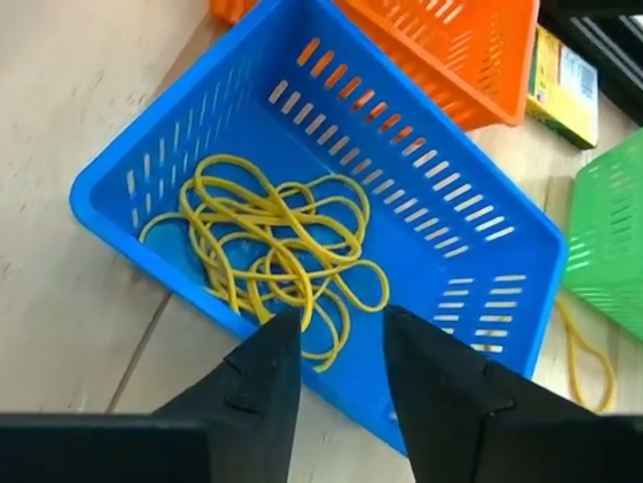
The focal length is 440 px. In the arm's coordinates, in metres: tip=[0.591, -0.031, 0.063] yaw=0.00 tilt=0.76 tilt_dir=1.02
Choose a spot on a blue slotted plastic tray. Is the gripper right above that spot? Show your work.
Blue slotted plastic tray: pixel (413, 274)
Going straight down, the gripper lands at: (253, 338)
Offset right in the picture ~ 0.079 m
Offset up in the picture ~ 0.032 m
Picture right, in the arm's axes = (cos(yaw), sin(yaw)) = (cos(0.00), sin(0.00)) = (1.000, 0.000)
Picture up, in the arm's axes = (-sin(yaw), cos(yaw)) = (0.000, 1.000)
Move = offset right * picture right + offset up * picture up = 0.079 * (1.000, 0.000) + 0.032 * (0.000, 1.000) = (0.079, 0.032) m
Target = tip + move = (0.591, -0.031) + (0.079, 0.032) = (0.670, 0.001) m
Distance to move = sqrt(0.079**2 + 0.032**2) = 0.085 m
Lined up (within 0.02 m)? 0.085 >= 0.02, so no
